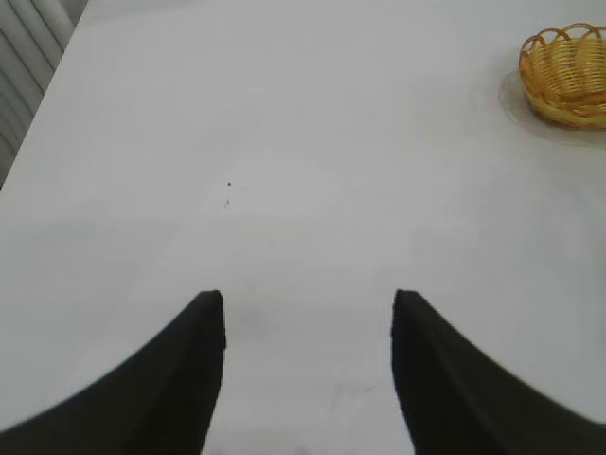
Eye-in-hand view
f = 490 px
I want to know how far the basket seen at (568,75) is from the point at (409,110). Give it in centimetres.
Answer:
15.0 centimetres
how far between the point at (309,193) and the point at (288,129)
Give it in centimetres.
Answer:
8.7 centimetres
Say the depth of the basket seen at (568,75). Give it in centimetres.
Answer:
46.7 centimetres
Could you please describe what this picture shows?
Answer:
The picture shows a mostly empty white surface with a small golden-brown woven basket partly in view at the upper right and two dark gripper fingers at the bottom.
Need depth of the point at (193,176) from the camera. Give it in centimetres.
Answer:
45.8 centimetres
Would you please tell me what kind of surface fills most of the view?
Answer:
It is a plain, smooth white surface, like a tabletop.
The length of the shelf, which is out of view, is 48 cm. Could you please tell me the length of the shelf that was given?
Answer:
The shelf's given length is 48 cm.
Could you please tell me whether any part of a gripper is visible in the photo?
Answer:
Yes, two dark gripper fingers are visible.
